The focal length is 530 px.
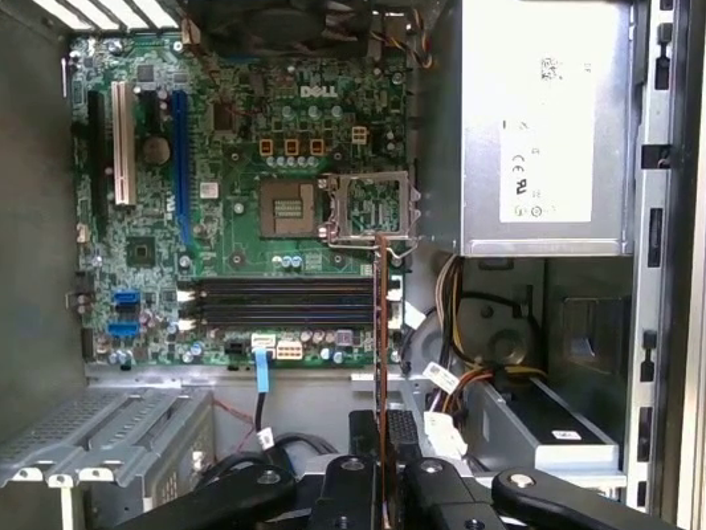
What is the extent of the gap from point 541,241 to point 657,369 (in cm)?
7.9

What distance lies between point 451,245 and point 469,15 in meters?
0.11

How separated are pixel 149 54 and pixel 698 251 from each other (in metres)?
0.36

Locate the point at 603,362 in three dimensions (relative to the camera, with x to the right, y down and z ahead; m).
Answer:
(0.121, 0.047, 0.254)

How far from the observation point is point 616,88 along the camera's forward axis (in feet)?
0.79

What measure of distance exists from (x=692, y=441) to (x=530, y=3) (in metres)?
0.21

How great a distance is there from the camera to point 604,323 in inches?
9.91

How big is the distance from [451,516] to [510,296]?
32.6cm

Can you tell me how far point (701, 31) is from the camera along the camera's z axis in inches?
8.88

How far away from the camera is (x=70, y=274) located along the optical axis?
374mm

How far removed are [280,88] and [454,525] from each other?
341 millimetres

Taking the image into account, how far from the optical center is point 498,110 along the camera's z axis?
0.792ft

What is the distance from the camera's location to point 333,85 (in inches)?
14.84

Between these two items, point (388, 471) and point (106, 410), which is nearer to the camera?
point (388, 471)

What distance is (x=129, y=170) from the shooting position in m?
0.37

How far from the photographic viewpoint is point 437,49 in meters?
0.30

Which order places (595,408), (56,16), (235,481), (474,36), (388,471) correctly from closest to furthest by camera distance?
(235,481) < (388,471) < (474,36) < (595,408) < (56,16)

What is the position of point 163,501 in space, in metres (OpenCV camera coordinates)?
(-0.106, 0.132, 0.287)

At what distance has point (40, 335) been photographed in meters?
0.34

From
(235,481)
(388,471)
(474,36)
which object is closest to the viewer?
(235,481)

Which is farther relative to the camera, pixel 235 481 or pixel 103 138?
pixel 103 138

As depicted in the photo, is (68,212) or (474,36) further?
(68,212)

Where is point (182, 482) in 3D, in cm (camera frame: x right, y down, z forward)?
(-10.7, 13.6, 32.0)
